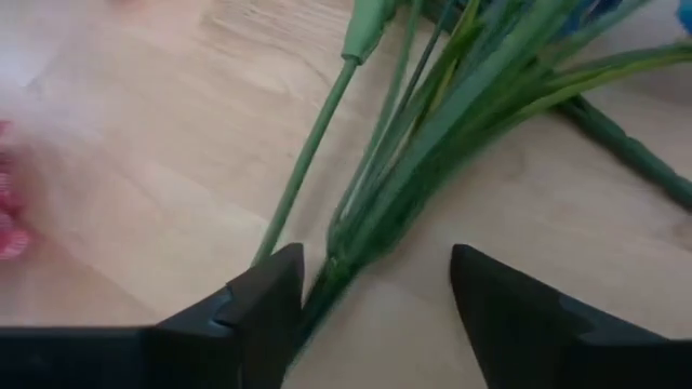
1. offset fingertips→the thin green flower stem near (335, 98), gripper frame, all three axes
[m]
0.02 to the left / 0.04 up / 0.04 forward
